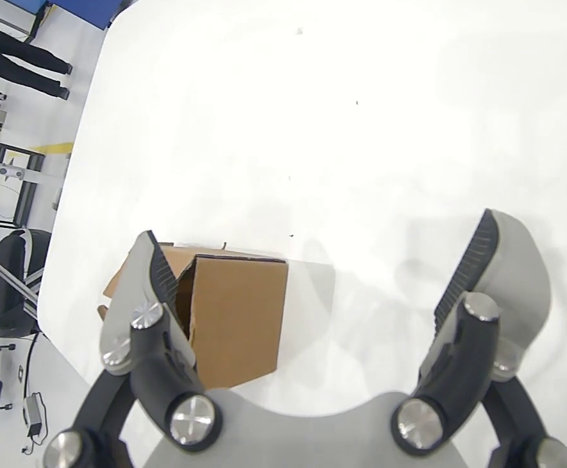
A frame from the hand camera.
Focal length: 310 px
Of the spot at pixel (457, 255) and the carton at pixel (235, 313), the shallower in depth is the spot at pixel (457, 255).
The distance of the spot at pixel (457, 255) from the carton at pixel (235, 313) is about 13 cm.
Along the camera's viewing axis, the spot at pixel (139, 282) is 9 cm out.
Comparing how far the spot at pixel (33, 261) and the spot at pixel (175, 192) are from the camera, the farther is the spot at pixel (33, 261).
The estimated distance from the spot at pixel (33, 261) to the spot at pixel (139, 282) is 227 cm.
